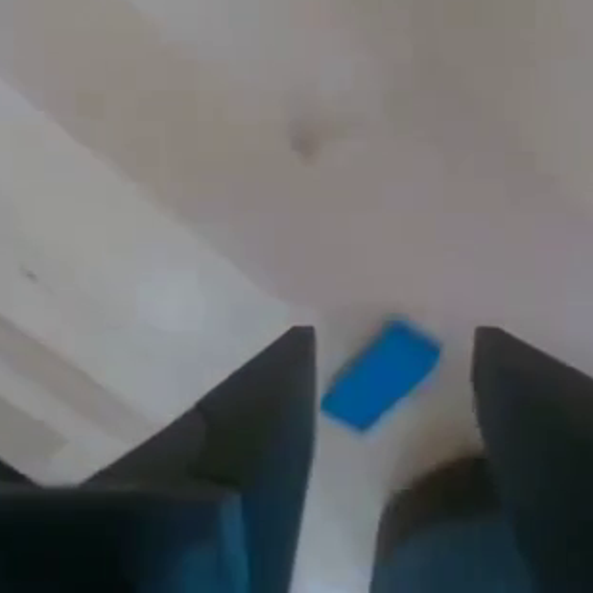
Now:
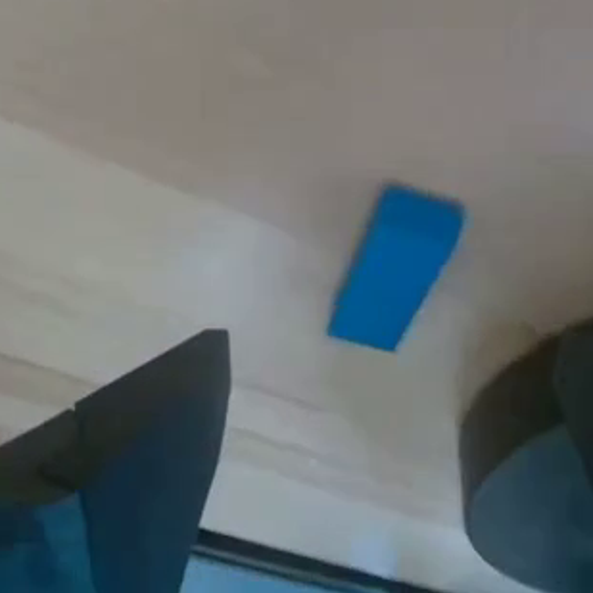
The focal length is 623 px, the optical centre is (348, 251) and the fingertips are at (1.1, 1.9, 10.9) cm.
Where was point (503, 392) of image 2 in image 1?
[430, 485]
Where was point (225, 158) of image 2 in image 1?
[292, 267]
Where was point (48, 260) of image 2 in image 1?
[134, 296]
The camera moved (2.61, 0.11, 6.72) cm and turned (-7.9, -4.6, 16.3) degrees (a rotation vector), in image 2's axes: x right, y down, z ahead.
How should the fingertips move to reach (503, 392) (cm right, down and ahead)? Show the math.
Match in image 1: (430, 485)
Lens distortion: small
Corrected for the turn = (430, 485) rotated by (7.9, 4.6, -16.3) degrees = (526, 357)
Disparity in y = 357 - 392 = -35 px
Pixels from centre = 357 - 251 = 106 px
Depth = (focal length × move down - pixels from centre × move ahead) / disparity = (623 × 0.11 - 106 × 6.72) / (-35) = (68.53 - 712.32) / (-35) = -643.79 / (-35) = 18.4 cm
Right of the camera = (x - centre x) × depth / focal length = (503 - 348) × 18.4 / 623 = 4.6 cm
Down from the camera = (y - centre y) × depth / focal length = (392 - 251) × 18.4 / 623 = 4.2 cm
Offset = (right, down, depth) - fingertips = (4.6, 4.2, 18.4) - (1.1, 1.9, 10.9) = (3.5, 2.3, 7.5) cm
Between the fingers? no
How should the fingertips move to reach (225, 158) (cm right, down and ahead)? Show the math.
Match in image 1: (292, 267)
Lens distortion: small
Corrected for the turn = (292, 267) rotated by (7.9, 4.6, -16.3) degrees = (336, 190)
Disparity in x = 336 - 225 = 111 px
Pixels from centre = 336 - 348 = -12 px
Depth = (focal length × move right - pixels from centre × move ahead) / disparity = (623 × 2.61 - (-12) × 6.72) / 111 = (1626.03 - (-80.64)) / 111 = 1706.67 / 111 = 15.4 cm
Right of the camera = (x - centre x) × depth / focal length = (225 - 348) × 15.4 / 623 = -3.0 cm
Down from the camera = (y - centre y) × depth / focal length = (158 - 251) × 15.4 / 623 = -2.3 cm
Offset = (right, down, depth) - fingertips = (-3.0, -2.3, 15.4) - (1.1, 1.9, 10.9) = (-4.1, -4.2, 4.5) cm
Between the fingers? no
